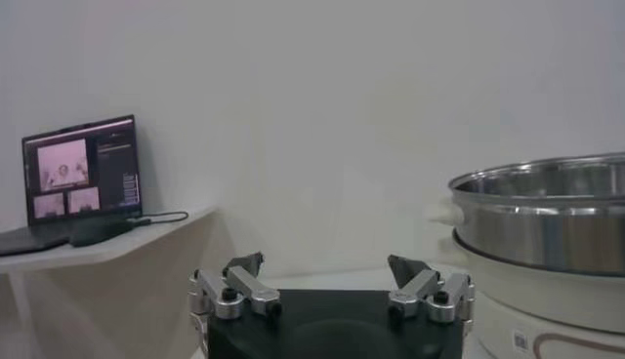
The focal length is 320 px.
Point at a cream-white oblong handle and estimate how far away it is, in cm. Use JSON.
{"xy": [443, 212], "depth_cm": 41.9}
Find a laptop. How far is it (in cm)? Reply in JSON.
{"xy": [81, 164], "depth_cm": 86.7}
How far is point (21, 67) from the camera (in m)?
0.911
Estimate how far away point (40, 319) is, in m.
0.974
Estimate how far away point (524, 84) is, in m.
0.658
